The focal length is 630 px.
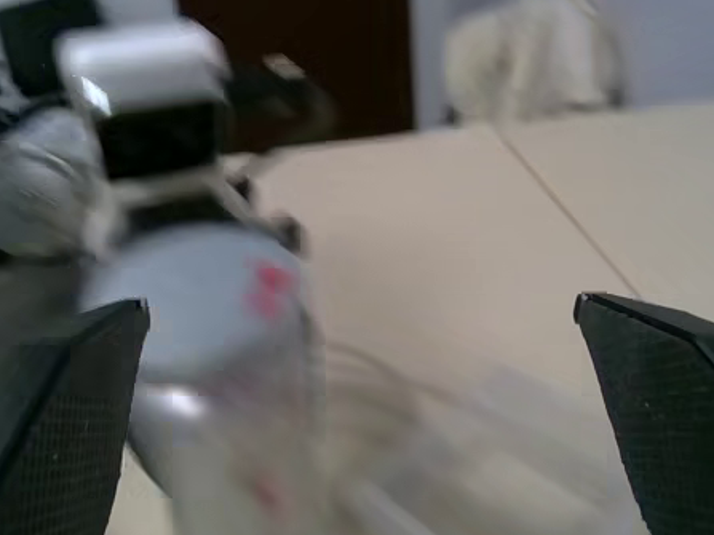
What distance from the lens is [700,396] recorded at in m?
0.074

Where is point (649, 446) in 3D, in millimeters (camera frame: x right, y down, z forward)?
(38, 23, 85)

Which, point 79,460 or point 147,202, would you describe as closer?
point 79,460

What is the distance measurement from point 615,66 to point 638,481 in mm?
1275

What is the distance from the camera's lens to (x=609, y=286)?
17.74 inches

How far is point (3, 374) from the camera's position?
0.223ft

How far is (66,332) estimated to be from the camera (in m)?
0.077

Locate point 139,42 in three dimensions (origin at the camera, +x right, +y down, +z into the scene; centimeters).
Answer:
(-6.4, -6.7, 18.2)

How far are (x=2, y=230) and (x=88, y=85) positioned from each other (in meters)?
0.164

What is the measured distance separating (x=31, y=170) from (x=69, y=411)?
0.262 meters

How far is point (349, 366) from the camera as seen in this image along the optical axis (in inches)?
15.55

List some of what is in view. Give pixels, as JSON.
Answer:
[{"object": "clear box", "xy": [494, 524]}]

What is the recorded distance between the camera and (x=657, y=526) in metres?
0.082

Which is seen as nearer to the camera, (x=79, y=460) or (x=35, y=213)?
(x=79, y=460)

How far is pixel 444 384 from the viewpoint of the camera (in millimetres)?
375

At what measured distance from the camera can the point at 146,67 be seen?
179 mm

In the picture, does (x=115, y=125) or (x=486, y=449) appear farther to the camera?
(x=486, y=449)

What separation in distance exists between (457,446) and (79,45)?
25.5 centimetres
